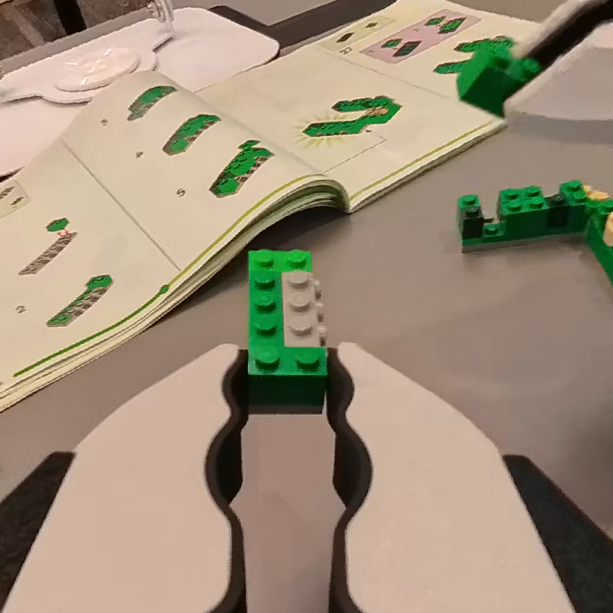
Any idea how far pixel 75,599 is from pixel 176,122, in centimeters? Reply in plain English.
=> Best guess: 29.5 centimetres.
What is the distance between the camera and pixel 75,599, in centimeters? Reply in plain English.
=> It's 6.6 centimetres away.
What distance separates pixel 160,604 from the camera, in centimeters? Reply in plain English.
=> I'd say 6.6 centimetres.
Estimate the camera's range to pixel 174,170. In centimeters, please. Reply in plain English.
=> Close to 30.5 centimetres.
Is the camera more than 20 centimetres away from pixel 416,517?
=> nope
